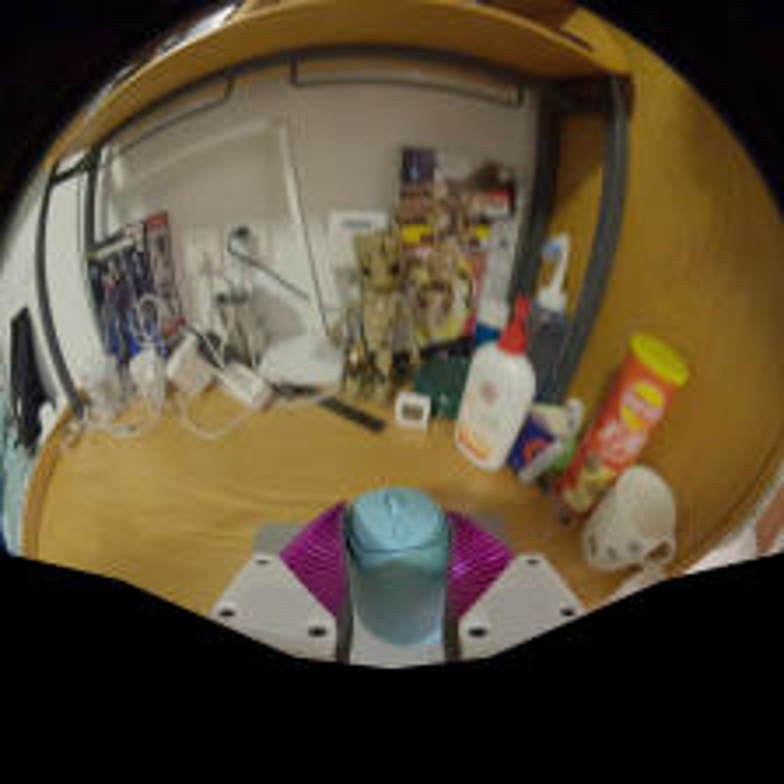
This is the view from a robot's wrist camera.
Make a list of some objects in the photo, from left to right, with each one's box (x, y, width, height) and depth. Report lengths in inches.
white power adapter: [130, 346, 34, 64], 15.9 in
white power adapter: [164, 332, 50, 64], 15.3 in
white power adapter: [186, 248, 24, 28], 16.5 in
white power adapter: [217, 364, 56, 46], 16.2 in
white desk lamp: [259, 119, 84, 266], 19.3 in
wooden groot figurine: [346, 231, 70, 175], 16.5 in
small white digital clock: [396, 392, 34, 38], 15.9 in
colorful poster: [396, 147, 126, 203], 14.8 in
white bottle with red pump: [455, 298, 81, 174], 11.2 in
clear bottle: [528, 234, 42, 168], 14.3 in
red chip canister: [556, 332, 134, 182], 7.2 in

